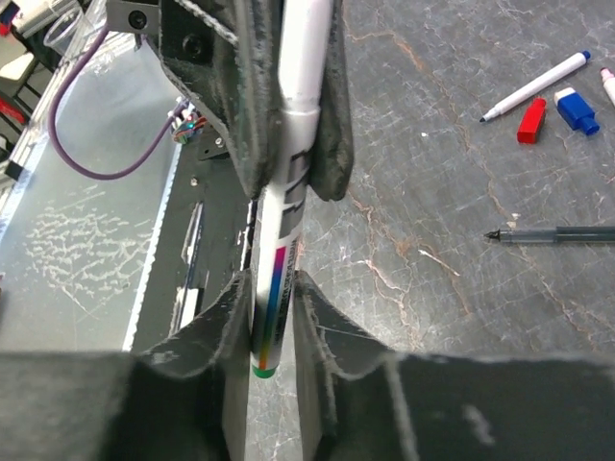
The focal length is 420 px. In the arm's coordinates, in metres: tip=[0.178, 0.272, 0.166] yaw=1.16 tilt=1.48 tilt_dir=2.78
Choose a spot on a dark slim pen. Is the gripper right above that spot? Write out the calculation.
Dark slim pen: pixel (603, 234)
Spot straight below the gripper: (385, 376)
Gap right in the image ≈ 0.143 m
Gap up in the image ≈ 0.063 m
Image right, in the arm's axes = (cos(yaw), sin(yaw)) = (cos(1.16), sin(1.16)) = (0.399, 0.917)
Image up, in the arm's axes = (-sin(yaw), cos(yaw)) = (-0.917, 0.399)
Move = gap right * image right + gap up * image up = 0.143 * (0.399, 0.917) + 0.063 * (-0.917, 0.399) = (-0.001, 0.156) m
Goal = tip + move = (0.178, 0.272) + (-0.001, 0.156) = (0.177, 0.428) m
Distance to move = sqrt((-0.001)^2 + 0.156^2) = 0.156 m
Lined up (within 0.02 m)? 0.156 >= 0.02, so no
